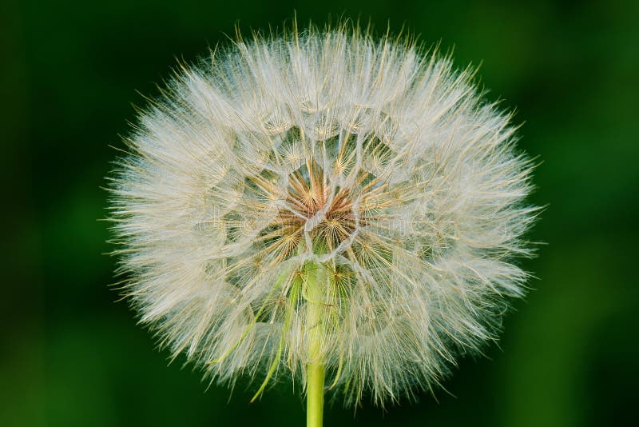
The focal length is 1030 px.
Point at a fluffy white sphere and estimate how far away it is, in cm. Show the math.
Location: (322, 211)
Edges: (114, 201), (526, 224)
Apparent size = √((526 − 114)² + (224 − 201)²) = 413 px
True size ≈ 7.8 cm
Distance from the camera = focal length × true size ÷ apparent size = 1030 × 7.8 ÷ 413 = 19.5 cm
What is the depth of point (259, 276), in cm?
18.9
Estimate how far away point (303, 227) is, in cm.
18.8
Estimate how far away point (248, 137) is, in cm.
19.4
